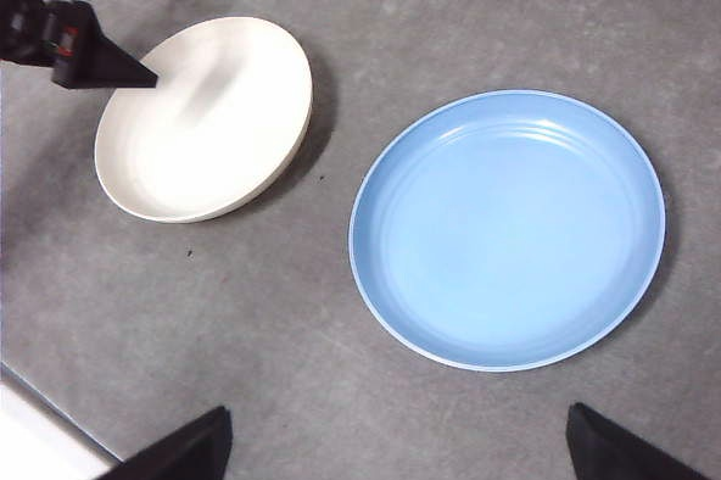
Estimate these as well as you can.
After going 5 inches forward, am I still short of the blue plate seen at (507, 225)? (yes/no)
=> yes
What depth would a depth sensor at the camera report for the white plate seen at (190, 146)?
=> 18.7 inches
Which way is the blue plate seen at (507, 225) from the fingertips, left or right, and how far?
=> right by 2.9 inches
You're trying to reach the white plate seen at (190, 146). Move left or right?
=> left
